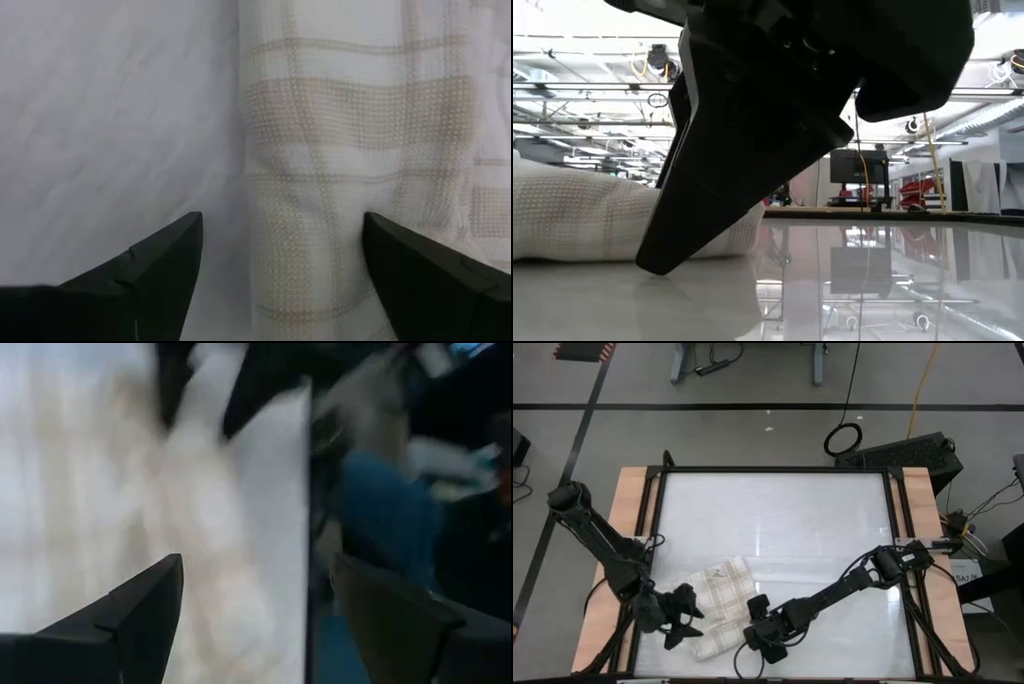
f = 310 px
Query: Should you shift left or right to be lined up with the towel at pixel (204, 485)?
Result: left
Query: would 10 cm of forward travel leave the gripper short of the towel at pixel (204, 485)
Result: yes
